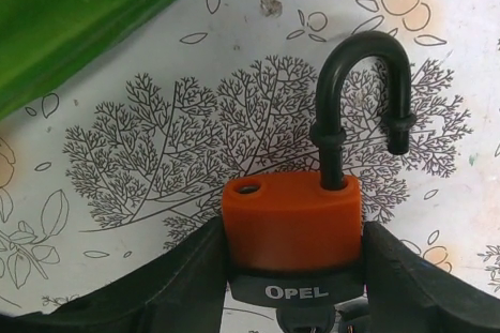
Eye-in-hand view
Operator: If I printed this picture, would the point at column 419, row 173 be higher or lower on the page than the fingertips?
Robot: Higher
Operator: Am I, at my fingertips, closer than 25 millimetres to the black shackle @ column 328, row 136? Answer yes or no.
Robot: No
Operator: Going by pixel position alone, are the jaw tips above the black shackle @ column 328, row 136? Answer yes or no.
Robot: No
